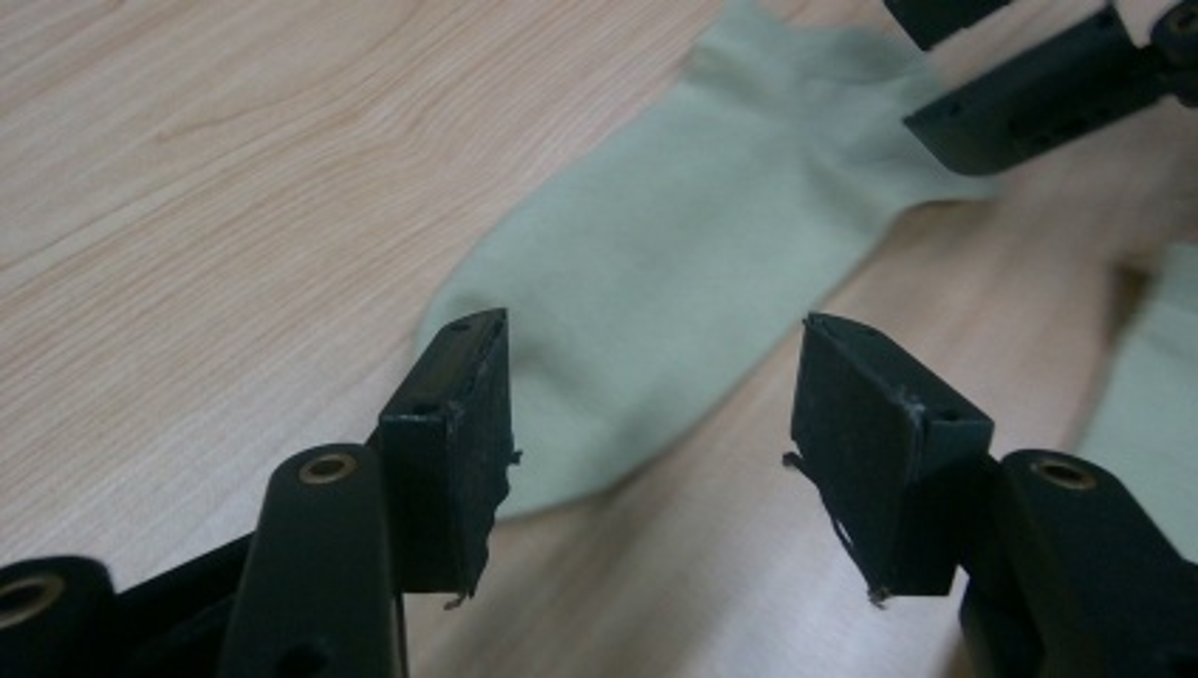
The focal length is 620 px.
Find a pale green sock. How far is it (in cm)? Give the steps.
Position in the image: (676, 247)
Endpoints: (602, 144), (764, 351)
Size in pixels = sqrt((764 - 602)^2 + (351 - 144)^2) = 263 px
Real size ≈ 7.7 cm
Distance from the camera = focal length * real size / size in pixels = 620 * 7.7 / 263 = 18.2 cm
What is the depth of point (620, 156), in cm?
18.1
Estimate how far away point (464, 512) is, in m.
0.077
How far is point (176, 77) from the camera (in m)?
0.188
